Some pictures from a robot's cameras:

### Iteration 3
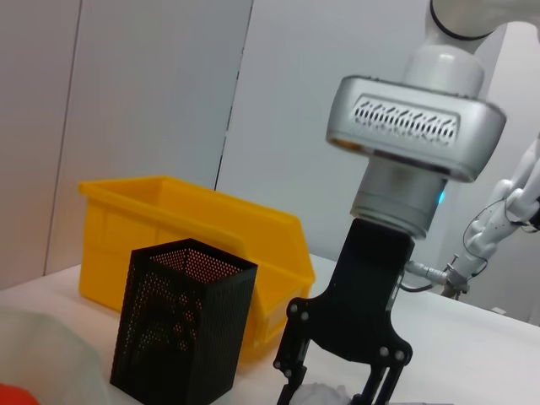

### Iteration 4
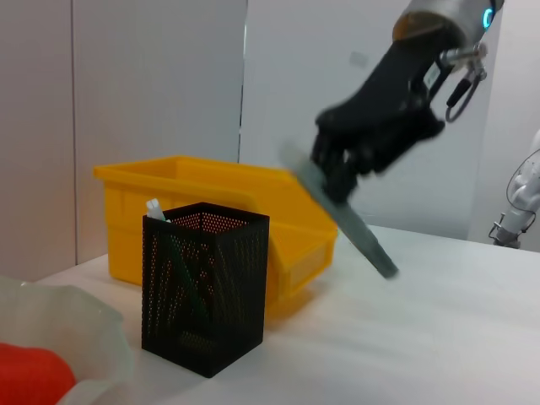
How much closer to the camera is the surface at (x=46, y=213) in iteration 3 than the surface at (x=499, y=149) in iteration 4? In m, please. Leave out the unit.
1.626
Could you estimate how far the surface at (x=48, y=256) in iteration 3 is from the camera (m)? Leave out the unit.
0.557
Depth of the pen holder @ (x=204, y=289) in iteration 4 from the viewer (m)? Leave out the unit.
0.364
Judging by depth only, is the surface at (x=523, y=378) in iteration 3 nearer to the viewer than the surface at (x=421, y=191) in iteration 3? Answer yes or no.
No.
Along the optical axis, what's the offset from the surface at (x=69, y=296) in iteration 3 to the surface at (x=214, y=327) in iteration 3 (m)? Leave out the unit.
-0.154
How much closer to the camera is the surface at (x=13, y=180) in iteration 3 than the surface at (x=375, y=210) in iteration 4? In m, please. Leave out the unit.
0.367
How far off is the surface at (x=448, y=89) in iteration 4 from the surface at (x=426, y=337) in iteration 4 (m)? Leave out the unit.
0.456
